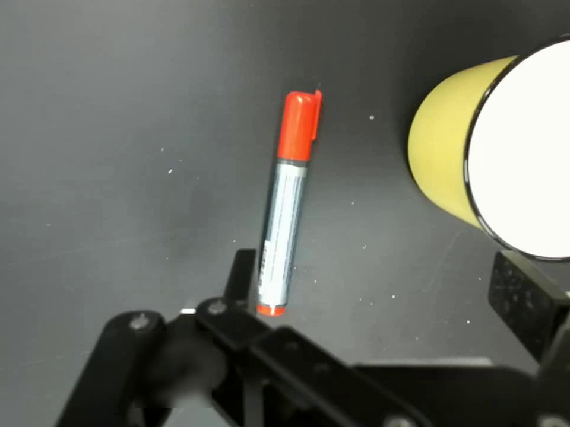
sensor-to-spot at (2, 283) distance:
25.8 centimeters
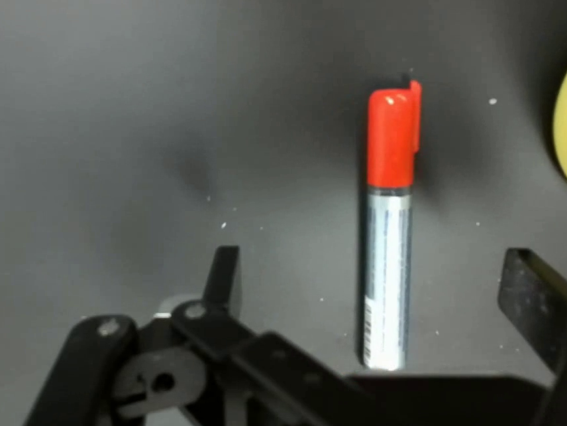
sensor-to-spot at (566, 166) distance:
19.7 centimeters
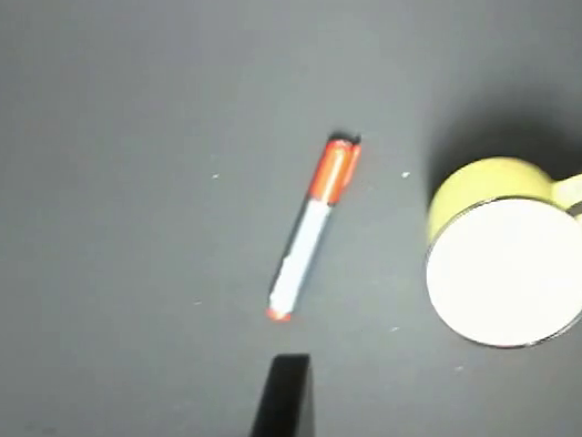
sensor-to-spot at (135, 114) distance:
52.3 centimeters
